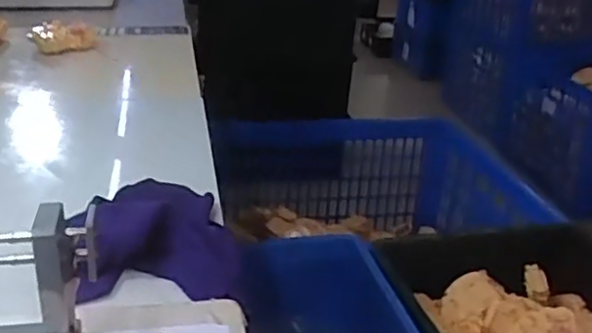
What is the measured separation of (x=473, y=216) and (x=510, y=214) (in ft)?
0.292

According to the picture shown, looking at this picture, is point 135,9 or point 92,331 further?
point 135,9

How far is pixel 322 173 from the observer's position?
1.818 metres

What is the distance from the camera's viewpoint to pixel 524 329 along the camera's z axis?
101.0cm

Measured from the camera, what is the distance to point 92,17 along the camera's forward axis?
1318mm

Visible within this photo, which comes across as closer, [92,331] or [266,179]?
[92,331]

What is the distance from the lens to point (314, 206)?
1.849 meters

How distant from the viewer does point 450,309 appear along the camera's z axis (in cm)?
110.9

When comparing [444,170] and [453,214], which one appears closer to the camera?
[453,214]

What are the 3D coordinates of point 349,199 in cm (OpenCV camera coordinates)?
(15.6, 9.6, 188.8)

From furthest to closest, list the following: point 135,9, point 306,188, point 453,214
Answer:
point 306,188
point 453,214
point 135,9

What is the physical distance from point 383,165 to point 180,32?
87.4cm

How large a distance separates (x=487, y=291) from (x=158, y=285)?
0.786 m

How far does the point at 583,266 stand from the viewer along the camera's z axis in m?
1.211

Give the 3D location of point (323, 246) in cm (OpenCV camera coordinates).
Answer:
(4.5, 13.4, 108.4)

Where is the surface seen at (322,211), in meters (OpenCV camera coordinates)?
(0.076, 0.129, 1.863)

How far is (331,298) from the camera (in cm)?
103.9

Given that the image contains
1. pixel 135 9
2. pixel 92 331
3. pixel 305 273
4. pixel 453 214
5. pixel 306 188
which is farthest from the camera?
pixel 306 188

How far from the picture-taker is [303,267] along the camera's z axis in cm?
101.7

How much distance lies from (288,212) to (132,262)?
126.3 cm

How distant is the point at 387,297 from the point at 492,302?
235 millimetres

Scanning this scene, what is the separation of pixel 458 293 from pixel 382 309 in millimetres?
185

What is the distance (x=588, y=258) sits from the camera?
47.93 inches
